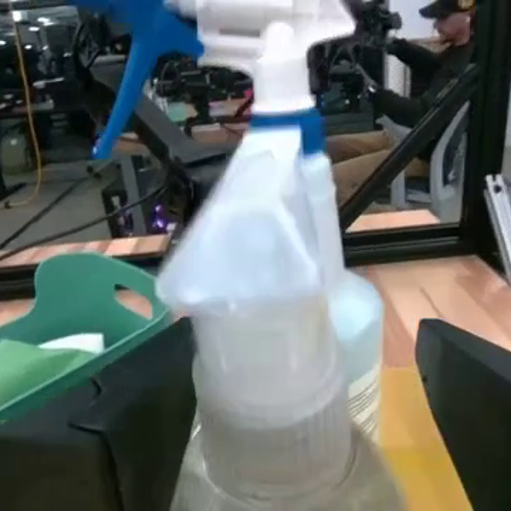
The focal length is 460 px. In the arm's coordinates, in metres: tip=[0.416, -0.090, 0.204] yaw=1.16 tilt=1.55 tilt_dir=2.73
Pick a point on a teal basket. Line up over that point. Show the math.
Teal basket: pixel (80, 278)
Where the gripper would land: below the image
Offset right in the image ≈ -0.196 m
Offset up in the image ≈ 0.287 m
Image right, in the arm's axes = (cos(yaw), sin(yaw)) = (cos(1.16), sin(1.16)) = (0.399, 0.917)
Image up, in the arm's axes = (-sin(yaw), cos(yaw)) = (-0.917, 0.399)
Move = offset right * image right + offset up * image up = -0.196 * (0.399, 0.917) + 0.287 * (-0.917, 0.399) = (-0.341, -0.065) m
Goal = tip + move = (0.416, -0.090) + (-0.341, -0.065) = (0.075, -0.155) m
Length of the move = sqrt((-0.341)^2 + (-0.065)^2) = 0.347 m
Lined up before moving (within 0.02 m)? 0.347 >= 0.02, so no
